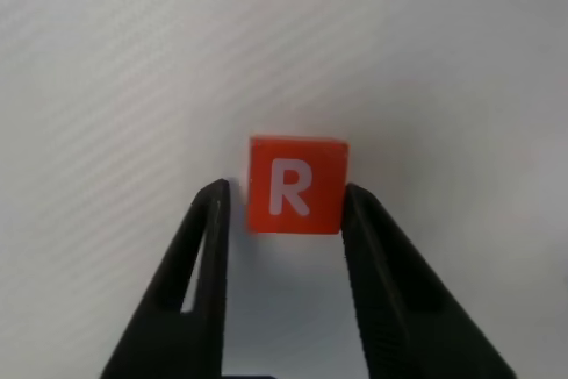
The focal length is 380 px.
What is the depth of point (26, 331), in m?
0.14
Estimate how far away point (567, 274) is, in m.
0.14
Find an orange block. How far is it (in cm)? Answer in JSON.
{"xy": [297, 163], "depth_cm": 11.3}
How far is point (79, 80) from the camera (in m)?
0.12
